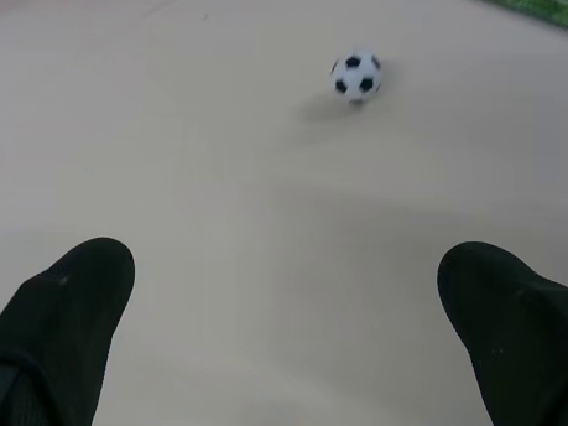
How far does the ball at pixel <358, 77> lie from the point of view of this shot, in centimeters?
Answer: 23.8cm
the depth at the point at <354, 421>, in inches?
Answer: 5.1in
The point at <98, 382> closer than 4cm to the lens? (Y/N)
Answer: N
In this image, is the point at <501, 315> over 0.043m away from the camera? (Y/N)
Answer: Y
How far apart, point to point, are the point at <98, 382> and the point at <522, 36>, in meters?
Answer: 0.245m
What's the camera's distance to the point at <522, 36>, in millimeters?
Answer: 242mm
